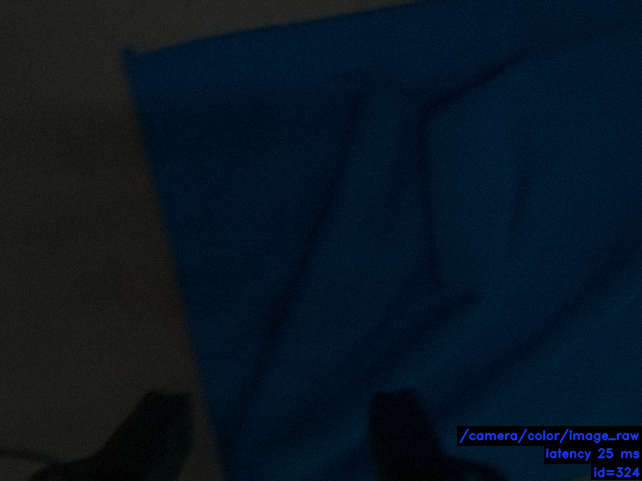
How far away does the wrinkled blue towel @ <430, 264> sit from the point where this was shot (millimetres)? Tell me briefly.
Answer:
Roughly 272 millimetres.
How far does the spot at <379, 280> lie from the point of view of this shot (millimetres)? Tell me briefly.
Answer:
It's about 271 millimetres away.
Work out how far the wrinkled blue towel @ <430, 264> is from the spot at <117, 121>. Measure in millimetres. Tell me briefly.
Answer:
Close to 184 millimetres.
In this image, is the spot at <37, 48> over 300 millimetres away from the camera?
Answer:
no
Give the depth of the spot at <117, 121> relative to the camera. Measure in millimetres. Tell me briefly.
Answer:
Depth: 230 millimetres.
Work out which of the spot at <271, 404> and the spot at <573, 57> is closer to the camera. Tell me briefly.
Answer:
The spot at <573, 57>.
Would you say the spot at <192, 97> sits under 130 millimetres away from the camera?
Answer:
no
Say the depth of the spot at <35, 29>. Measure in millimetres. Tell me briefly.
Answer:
Close to 212 millimetres.
